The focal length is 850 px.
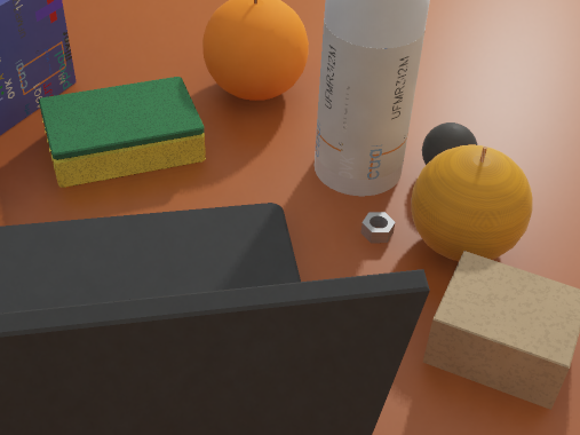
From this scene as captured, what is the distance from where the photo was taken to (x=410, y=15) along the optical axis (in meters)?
0.508

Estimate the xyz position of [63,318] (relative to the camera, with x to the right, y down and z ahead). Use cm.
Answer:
(-6.6, 3.0, 24.7)

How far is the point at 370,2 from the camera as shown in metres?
0.503

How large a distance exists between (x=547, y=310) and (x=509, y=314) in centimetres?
2.2

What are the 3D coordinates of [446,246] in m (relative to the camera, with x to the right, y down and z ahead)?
(0.097, 0.018, 0.522)

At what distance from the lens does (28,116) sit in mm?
651

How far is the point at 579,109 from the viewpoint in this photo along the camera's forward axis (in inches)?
26.99

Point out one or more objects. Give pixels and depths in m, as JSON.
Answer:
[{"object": "laptop", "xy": [108, 376], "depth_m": 0.275}, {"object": "sponge", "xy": [121, 131], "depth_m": 0.592}, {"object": "box", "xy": [507, 329], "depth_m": 0.459}]

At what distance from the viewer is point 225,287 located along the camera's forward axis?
51.3 centimetres

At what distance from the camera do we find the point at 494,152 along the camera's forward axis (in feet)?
1.731

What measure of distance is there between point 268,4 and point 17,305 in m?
0.291

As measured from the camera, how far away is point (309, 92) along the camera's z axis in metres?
0.689

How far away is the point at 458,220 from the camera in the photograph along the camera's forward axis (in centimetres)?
50.8
